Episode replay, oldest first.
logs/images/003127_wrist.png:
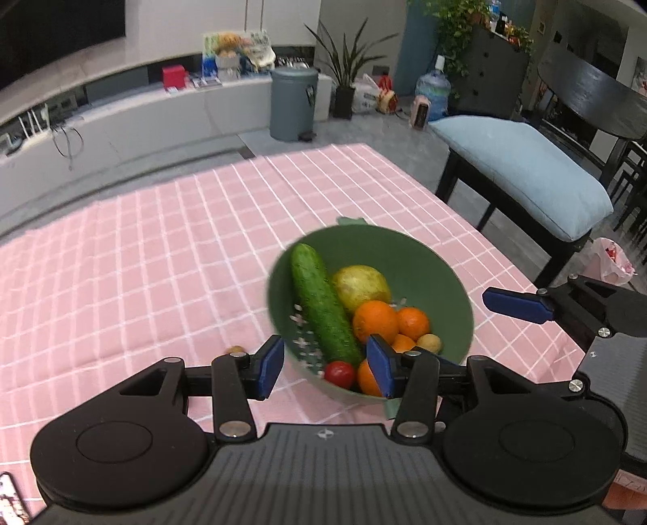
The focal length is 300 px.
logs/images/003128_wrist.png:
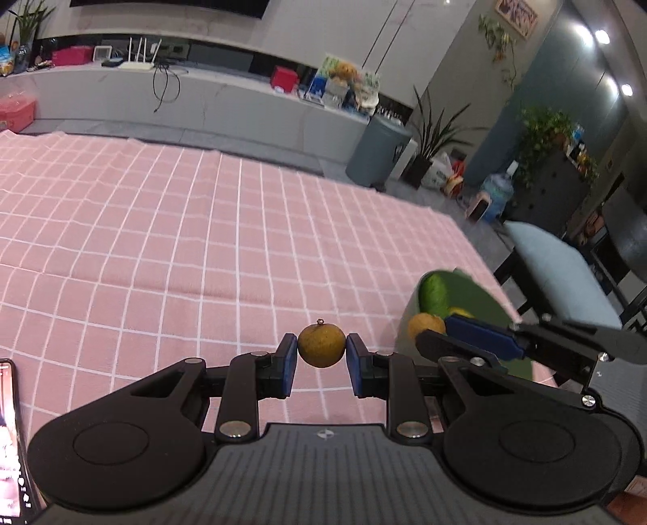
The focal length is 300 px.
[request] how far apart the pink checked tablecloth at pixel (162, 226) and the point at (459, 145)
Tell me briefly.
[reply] Looks like 247.5 cm.
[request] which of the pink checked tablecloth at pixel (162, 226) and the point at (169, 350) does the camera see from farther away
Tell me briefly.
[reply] Looks like the pink checked tablecloth at pixel (162, 226).
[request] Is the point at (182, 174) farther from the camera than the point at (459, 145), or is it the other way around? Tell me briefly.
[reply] Farther: the point at (459, 145)
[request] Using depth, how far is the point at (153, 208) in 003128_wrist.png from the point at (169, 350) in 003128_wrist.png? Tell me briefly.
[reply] 21.2 cm or so.
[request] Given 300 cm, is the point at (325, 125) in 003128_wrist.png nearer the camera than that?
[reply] yes
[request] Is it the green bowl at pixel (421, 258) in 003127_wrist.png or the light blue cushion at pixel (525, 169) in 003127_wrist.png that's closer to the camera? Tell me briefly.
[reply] Going with the green bowl.
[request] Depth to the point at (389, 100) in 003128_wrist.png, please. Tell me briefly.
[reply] Estimated at 180.1 cm.
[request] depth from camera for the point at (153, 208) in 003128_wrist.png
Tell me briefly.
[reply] 35.2 cm, roughly.
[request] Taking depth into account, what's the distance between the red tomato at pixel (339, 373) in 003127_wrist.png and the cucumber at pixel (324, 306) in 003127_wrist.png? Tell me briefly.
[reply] About 6.4 cm, straight-line.
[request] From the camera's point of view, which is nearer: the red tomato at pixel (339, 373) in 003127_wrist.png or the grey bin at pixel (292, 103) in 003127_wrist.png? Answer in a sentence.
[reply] The red tomato is the nearer one.
